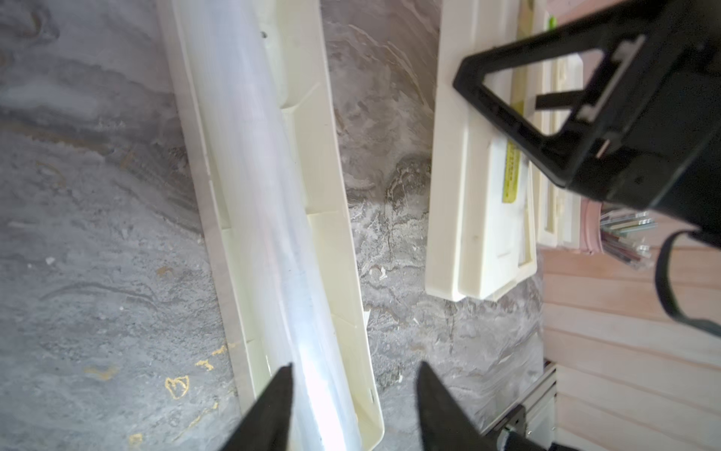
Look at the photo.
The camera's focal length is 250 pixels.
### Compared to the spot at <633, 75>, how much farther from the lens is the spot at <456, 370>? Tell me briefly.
I'd say 28.4 centimetres.

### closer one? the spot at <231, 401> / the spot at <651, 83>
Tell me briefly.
The closer one is the spot at <651, 83>.

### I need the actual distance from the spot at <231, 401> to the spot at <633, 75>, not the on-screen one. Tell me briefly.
It's about 27.3 centimetres.

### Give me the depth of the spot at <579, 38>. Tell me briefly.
The spot at <579, 38> sits about 10.7 centimetres away.

